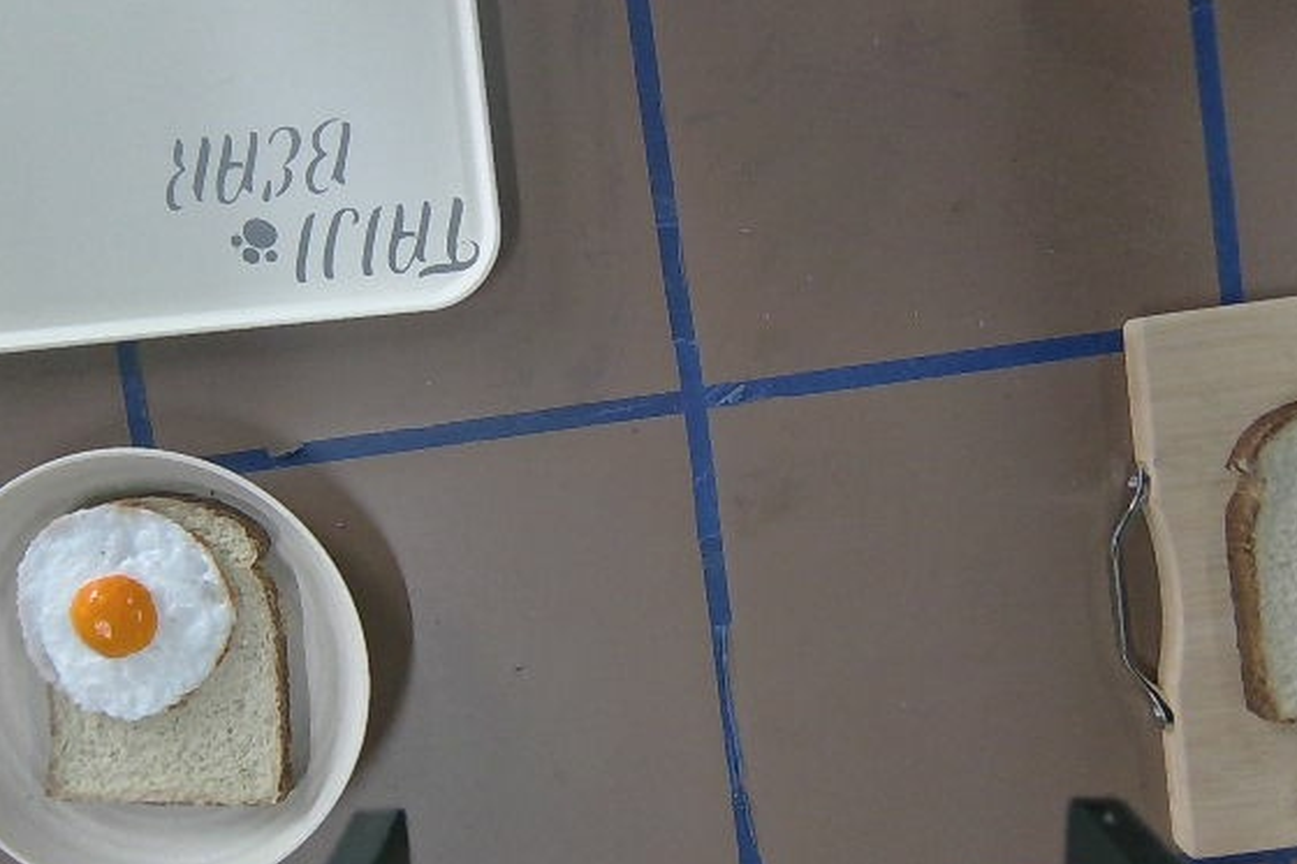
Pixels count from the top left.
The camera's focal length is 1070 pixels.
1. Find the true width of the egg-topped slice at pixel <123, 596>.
About 9.2 centimetres.
